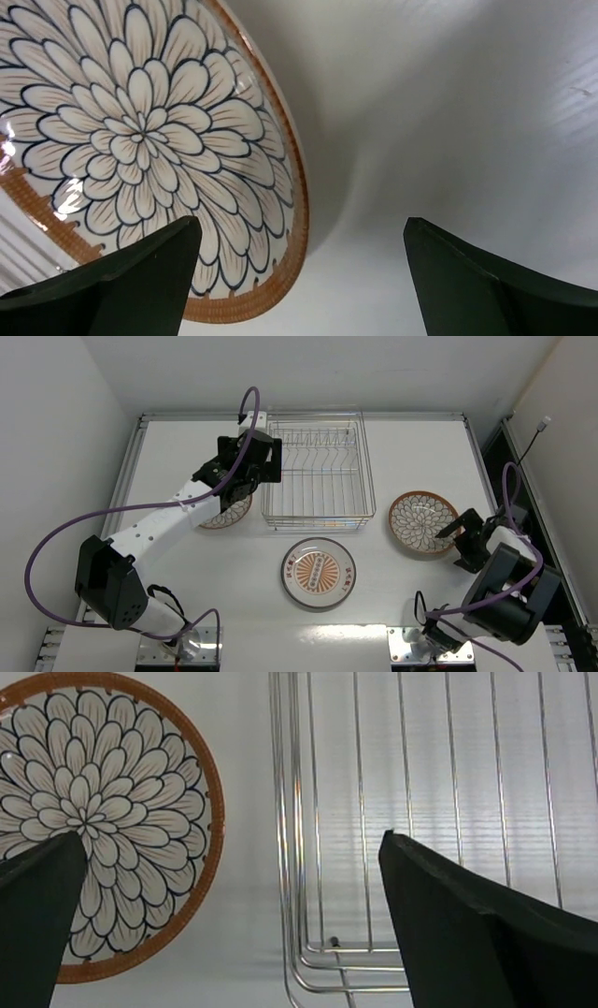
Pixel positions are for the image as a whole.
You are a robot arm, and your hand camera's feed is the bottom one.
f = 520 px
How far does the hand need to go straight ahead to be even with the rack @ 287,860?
106 mm
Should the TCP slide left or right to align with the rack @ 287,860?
right
